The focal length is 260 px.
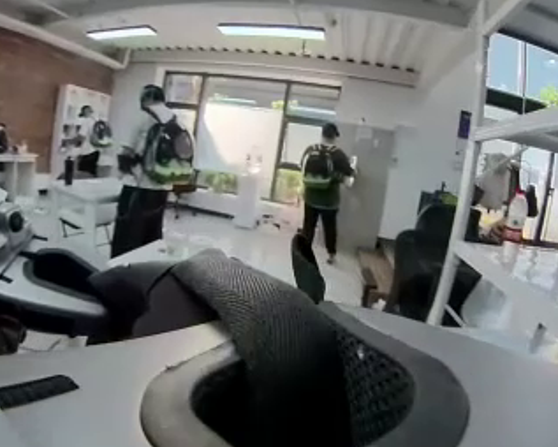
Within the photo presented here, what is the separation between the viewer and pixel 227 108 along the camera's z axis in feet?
15.369

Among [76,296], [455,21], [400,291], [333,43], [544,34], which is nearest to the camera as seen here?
[76,296]

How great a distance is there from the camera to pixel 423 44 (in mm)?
2528

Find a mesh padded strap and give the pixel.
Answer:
(287, 370)

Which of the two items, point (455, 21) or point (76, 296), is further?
point (455, 21)

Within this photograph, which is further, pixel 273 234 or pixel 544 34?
pixel 273 234

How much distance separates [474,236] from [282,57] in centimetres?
410.8

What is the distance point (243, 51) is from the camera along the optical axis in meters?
4.030

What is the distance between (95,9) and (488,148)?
245.46 inches

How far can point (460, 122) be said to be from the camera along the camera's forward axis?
3454 millimetres

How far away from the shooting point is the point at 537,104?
10.190 feet

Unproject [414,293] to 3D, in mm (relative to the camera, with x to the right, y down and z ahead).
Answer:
(643, 354, 1192)

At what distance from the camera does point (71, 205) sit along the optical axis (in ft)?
6.202

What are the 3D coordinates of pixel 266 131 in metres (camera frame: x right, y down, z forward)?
(-0.243, -1.656, 4.612)

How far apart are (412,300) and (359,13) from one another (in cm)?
244.2

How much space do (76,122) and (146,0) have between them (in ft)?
9.812

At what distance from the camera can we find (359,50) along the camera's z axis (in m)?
3.173

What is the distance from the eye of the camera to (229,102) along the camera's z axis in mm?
4656
